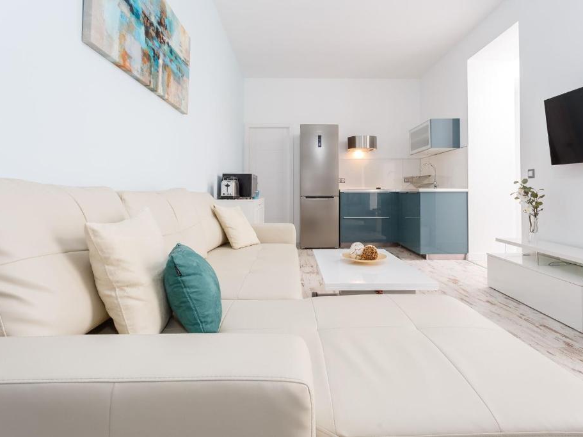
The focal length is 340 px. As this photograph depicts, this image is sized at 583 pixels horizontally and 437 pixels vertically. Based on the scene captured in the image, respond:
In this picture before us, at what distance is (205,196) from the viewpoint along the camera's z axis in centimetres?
282

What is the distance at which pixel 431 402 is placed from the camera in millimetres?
675

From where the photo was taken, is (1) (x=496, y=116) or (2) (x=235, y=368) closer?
(2) (x=235, y=368)

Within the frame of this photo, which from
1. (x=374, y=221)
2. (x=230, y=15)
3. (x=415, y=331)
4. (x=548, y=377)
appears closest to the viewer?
(x=548, y=377)

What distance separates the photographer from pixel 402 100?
5727mm

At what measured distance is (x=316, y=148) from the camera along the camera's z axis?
5262 mm

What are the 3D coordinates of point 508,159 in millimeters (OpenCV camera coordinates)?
(2730, -740, 4113)

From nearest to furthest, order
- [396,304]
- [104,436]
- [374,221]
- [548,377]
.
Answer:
[104,436] → [548,377] → [396,304] → [374,221]

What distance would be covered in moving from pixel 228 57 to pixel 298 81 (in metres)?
1.61

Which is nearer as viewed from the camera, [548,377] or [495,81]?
[548,377]

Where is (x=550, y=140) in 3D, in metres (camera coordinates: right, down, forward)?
(2.15, -0.65, 2.70)

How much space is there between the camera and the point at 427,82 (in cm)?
537

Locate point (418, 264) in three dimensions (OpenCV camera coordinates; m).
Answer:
(1.60, 0.58, 4.16)

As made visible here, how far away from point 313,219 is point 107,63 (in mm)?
3917

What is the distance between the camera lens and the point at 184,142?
283 centimetres

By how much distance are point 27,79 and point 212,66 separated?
2679 millimetres

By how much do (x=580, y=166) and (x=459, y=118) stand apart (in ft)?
6.69

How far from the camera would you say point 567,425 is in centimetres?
62

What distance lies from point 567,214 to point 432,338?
2538 millimetres

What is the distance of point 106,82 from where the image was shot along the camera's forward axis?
65.2 inches

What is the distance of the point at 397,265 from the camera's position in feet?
6.66

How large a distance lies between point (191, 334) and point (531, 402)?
27.9 inches

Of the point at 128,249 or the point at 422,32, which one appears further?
the point at 422,32
